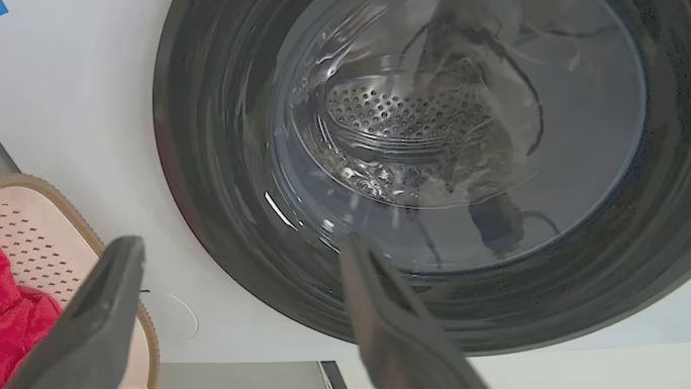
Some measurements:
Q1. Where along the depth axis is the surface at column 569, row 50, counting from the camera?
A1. Approx. 41.5 cm

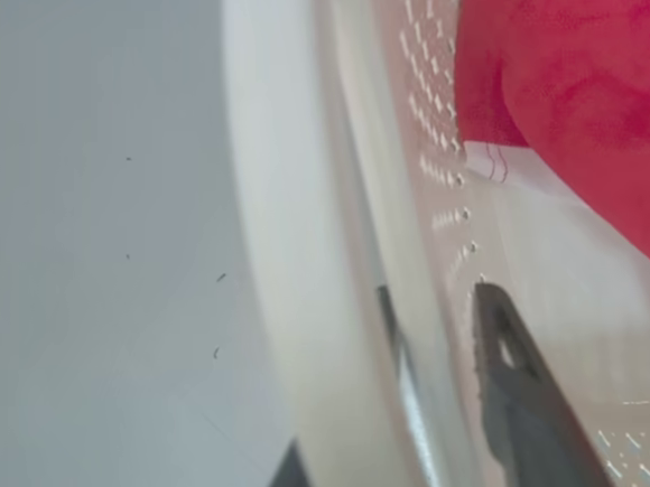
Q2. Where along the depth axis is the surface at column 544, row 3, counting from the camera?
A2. Approx. 16.4 cm

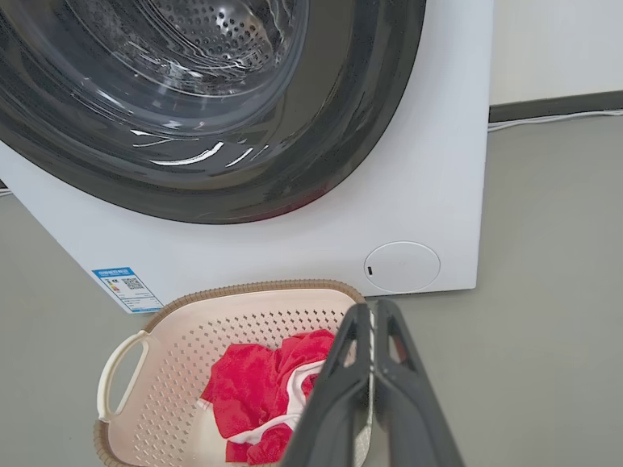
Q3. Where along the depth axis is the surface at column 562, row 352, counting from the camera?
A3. Approx. 47.9 cm

